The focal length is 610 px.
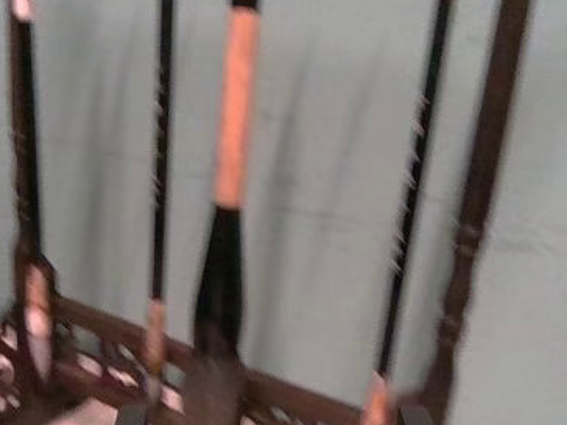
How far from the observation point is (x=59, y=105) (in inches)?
19.50

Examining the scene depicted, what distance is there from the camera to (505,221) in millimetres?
361

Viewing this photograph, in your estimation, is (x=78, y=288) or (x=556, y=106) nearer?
(x=556, y=106)

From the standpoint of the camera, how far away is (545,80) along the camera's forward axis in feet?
1.120

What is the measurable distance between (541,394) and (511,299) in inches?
2.55

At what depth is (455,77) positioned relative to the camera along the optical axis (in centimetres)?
36.0

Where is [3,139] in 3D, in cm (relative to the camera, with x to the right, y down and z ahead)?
(-24.5, -6.4, 52.4)

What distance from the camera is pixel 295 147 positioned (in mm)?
407

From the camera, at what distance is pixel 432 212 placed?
376mm

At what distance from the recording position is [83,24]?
18.47 inches

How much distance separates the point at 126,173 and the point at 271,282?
0.149 m

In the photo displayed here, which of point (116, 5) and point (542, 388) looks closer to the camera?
point (542, 388)

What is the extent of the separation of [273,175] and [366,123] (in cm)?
7.5

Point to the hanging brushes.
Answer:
[225, 168]

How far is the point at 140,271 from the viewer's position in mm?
499

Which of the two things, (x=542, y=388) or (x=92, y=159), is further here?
(x=92, y=159)

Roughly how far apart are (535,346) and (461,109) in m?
0.148

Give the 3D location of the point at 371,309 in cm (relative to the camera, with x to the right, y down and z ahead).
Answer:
(5.8, 6.4, 40.9)
